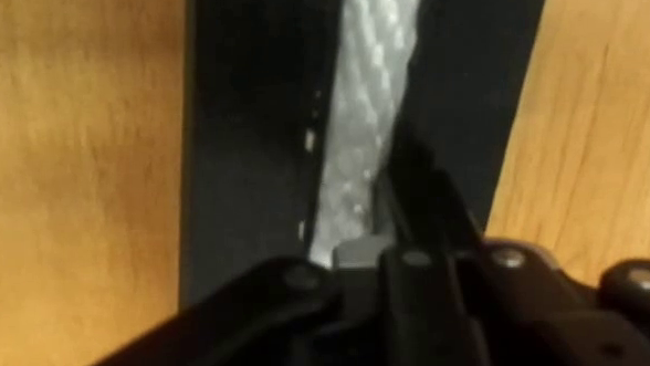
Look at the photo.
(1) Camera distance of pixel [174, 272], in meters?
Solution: 0.243 m
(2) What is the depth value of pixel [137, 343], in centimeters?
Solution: 10.5 cm
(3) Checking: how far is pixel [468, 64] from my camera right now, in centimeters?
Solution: 15.9 cm
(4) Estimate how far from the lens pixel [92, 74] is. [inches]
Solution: 8.0 in
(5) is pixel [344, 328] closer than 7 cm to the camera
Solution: No
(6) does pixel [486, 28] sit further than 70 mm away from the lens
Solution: Yes
